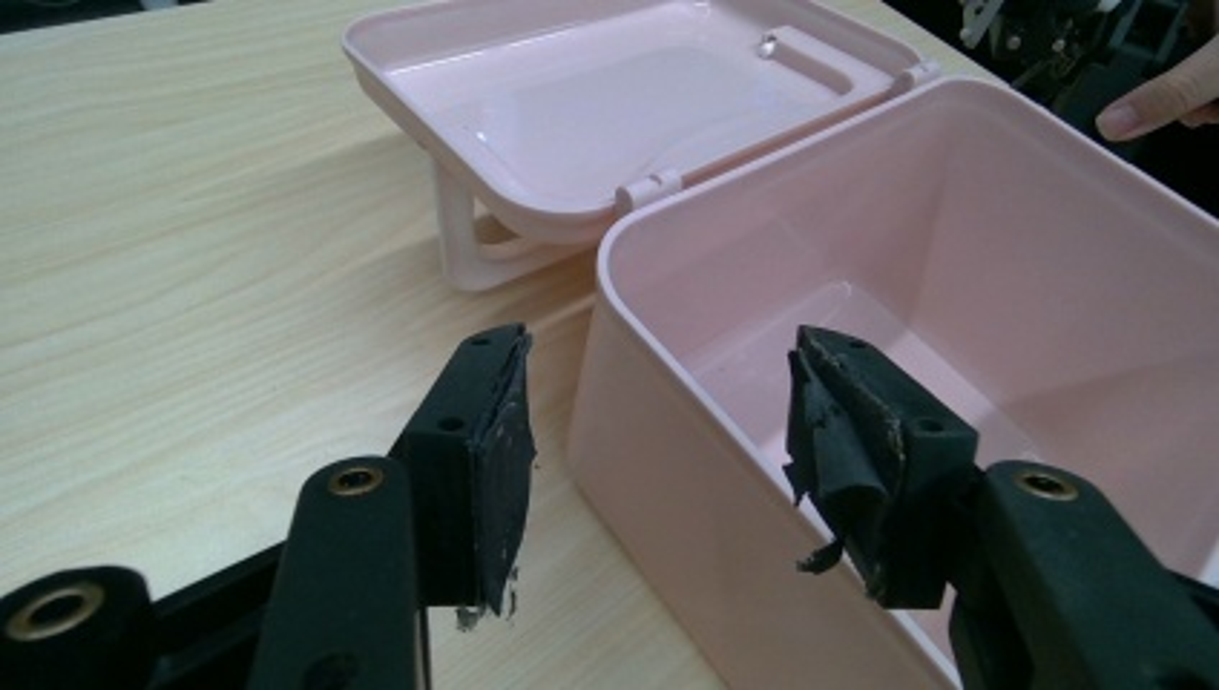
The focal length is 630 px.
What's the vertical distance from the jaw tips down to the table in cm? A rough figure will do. About 15 cm.
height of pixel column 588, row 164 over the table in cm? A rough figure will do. About 9 cm.
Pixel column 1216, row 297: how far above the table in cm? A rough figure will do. About 11 cm.
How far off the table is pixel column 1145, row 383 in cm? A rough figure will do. About 7 cm.
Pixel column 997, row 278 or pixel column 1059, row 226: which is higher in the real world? Pixel column 1059, row 226.
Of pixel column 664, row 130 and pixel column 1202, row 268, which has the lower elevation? Pixel column 664, row 130.
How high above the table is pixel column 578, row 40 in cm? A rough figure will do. About 8 cm.
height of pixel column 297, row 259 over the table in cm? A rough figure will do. About 0 cm.
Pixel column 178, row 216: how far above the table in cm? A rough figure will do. About 0 cm.
